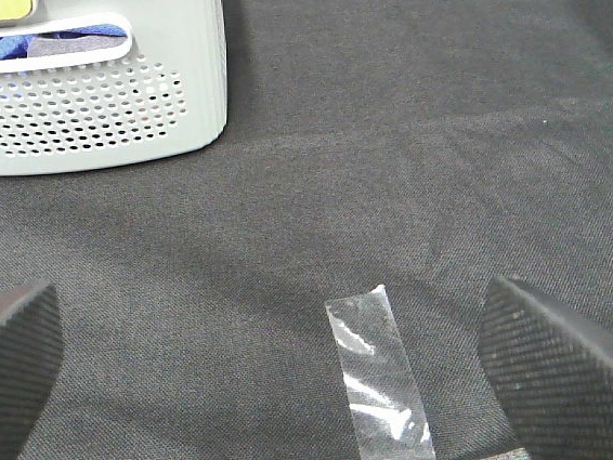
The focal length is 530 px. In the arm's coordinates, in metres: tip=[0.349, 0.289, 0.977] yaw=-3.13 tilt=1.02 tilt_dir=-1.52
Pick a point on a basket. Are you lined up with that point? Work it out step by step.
Basket: pixel (90, 103)
Going straight down, the gripper lands: below the image
Gap right in the image ≈ -0.141 m
Gap up in the image ≈ 0.240 m
Image right, in the arm's axes = (cos(yaw), sin(yaw)) = (cos(-3.13), sin(-3.13)) = (-1.000, -0.012)
Image up, in the arm's axes = (-sin(yaw), cos(yaw)) = (0.012, -1.000)
Move = gap right * image right + gap up * image up = -0.141 * (-1.000, -0.012) + 0.240 * (0.012, -1.000) = (0.144, -0.238) m
New position = tip + move = (0.349, 0.289) + (0.144, -0.238) = (0.493, 0.051) m
Length of the move = sqrt(0.144^2 + (-0.238)^2) = 0.278 m
Lined up (within 0.02 m)? 0.278 >= 0.02, so no
